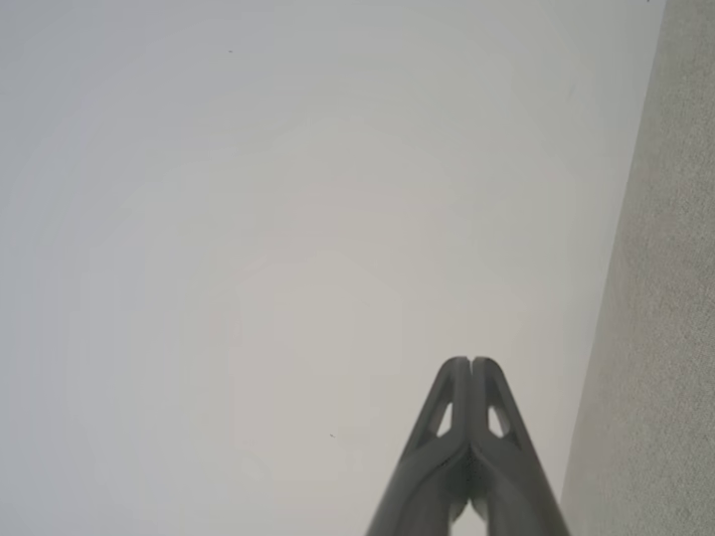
Q1. If I'm looking through this camera, how far away is the spot at pixel (520, 57)?
A1. 0.500 meters

Q2. distance camera the spot at pixel (702, 456)
A2. 0.203 meters

Q3. how far is the spot at pixel (433, 17) from the spot at pixel (453, 329) in real life
A3. 0.347 meters

Q4. What distance separates the spot at pixel (433, 17) from the camera?
A4. 0.500 meters

Q5. Which of these is closer to the viewer: the spot at pixel (516, 40) or the spot at pixel (453, 329)?
A5. The spot at pixel (516, 40)

Q6. The spot at pixel (258, 11) to the spot at pixel (543, 199), how far?
A6. 0.348 meters

